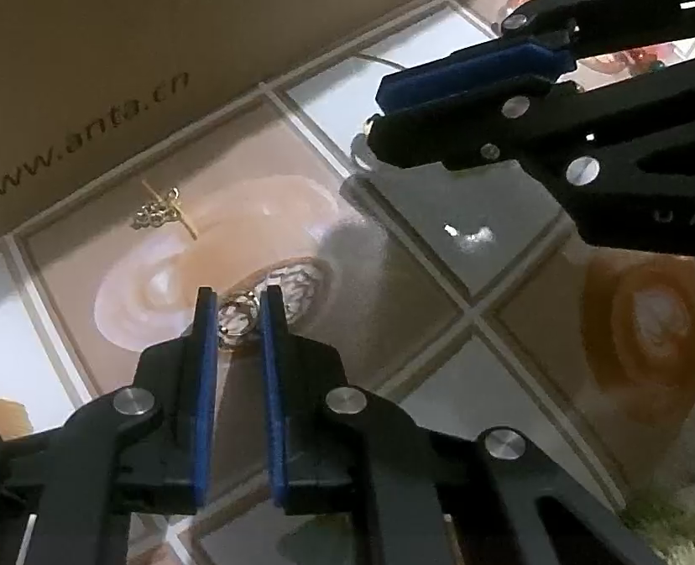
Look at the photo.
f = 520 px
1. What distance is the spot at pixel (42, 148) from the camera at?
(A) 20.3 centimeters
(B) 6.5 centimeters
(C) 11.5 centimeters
C
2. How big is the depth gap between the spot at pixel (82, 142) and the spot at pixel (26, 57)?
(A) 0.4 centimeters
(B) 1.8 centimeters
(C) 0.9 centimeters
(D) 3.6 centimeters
D
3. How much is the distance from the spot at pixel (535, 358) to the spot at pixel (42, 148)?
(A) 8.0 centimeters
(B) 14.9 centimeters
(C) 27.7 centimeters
B
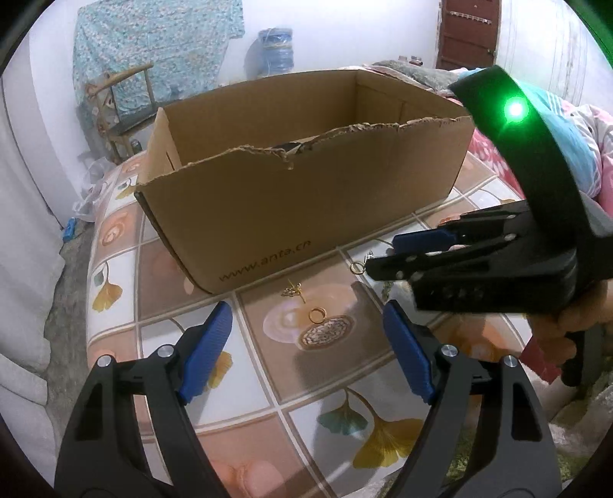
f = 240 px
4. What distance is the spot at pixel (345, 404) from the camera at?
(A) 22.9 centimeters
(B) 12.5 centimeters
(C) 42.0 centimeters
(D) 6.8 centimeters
B
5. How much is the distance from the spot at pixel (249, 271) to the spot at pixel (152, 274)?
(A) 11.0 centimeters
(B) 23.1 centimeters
A
